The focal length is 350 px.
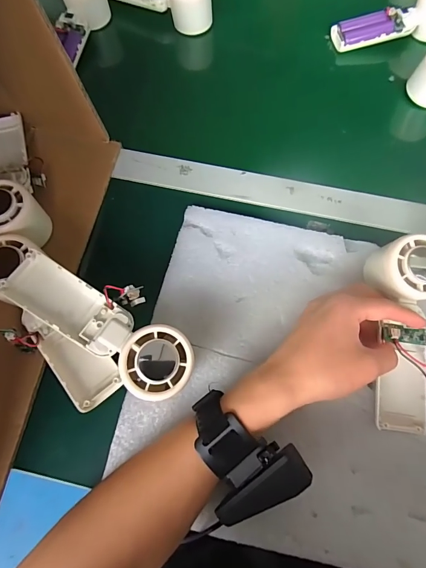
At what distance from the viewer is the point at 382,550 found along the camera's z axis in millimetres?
274

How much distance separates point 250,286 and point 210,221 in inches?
3.26

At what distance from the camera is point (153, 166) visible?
1.345 feet

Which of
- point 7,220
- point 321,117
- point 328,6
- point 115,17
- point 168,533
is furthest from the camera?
point 328,6

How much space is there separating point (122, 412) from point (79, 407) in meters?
0.038

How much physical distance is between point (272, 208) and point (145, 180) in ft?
0.485

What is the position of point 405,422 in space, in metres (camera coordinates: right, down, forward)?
(0.166, 0.119, 0.301)

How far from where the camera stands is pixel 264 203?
0.385m

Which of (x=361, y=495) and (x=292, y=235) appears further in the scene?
(x=292, y=235)

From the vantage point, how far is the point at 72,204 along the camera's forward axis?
38.7 cm

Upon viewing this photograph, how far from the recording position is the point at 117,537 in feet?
0.784

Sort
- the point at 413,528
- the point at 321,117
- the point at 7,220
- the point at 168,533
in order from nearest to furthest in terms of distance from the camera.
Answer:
the point at 168,533 → the point at 413,528 → the point at 7,220 → the point at 321,117

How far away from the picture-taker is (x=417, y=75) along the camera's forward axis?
16.07 inches

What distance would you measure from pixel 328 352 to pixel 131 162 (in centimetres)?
30.8

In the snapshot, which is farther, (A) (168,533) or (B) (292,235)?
(B) (292,235)

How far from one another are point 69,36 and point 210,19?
0.190 m

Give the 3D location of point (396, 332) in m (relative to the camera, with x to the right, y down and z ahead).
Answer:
(0.157, 0.041, 0.296)

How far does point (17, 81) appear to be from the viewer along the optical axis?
0.350 m

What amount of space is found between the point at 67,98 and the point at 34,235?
13.5 centimetres

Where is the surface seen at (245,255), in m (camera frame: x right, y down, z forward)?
(0.033, -0.029, 0.354)

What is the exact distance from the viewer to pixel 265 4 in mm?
899

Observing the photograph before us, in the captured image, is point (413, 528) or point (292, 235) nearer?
point (413, 528)

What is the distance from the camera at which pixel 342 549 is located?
10.92 inches
